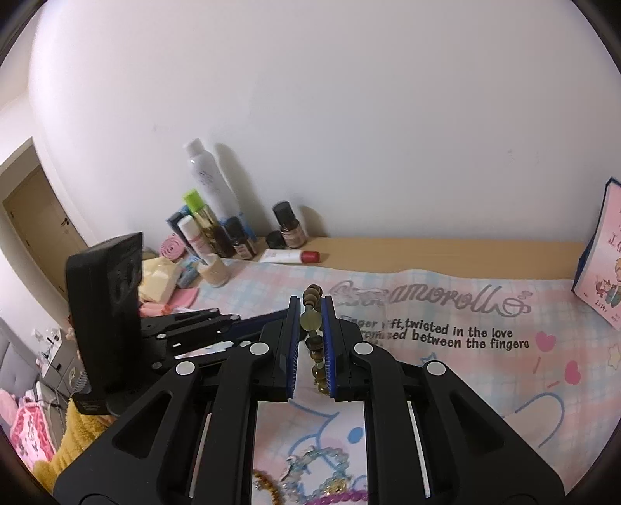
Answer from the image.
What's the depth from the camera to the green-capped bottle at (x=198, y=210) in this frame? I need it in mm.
409 mm
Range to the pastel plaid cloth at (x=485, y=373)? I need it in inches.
6.4 in
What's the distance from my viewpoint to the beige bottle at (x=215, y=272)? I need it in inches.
14.9 in
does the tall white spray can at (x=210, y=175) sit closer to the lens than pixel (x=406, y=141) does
nope
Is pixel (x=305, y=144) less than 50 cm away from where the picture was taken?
yep
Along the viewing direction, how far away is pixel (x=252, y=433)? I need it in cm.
4.9 cm
